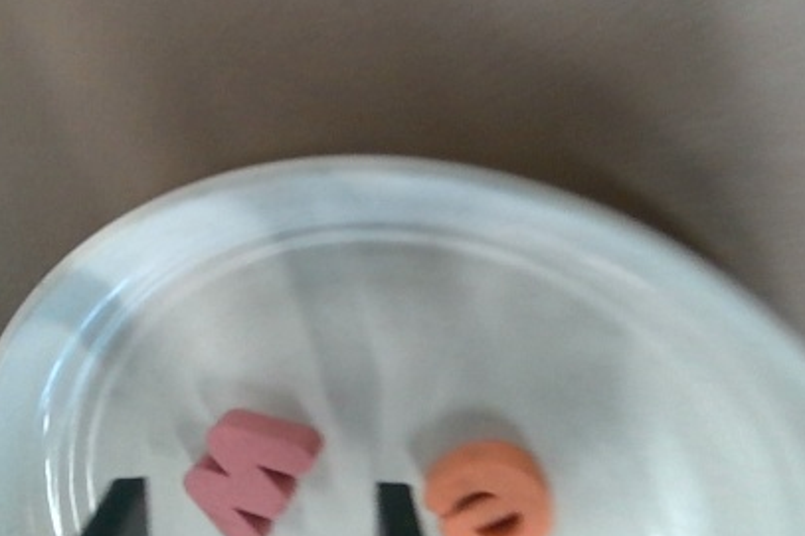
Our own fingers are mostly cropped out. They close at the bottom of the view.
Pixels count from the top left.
For the tool tip to get to the beige plate at (74, 301), move it 4.0 centimetres to the left, 4.8 centimetres up and 0.3 centimetres forward.
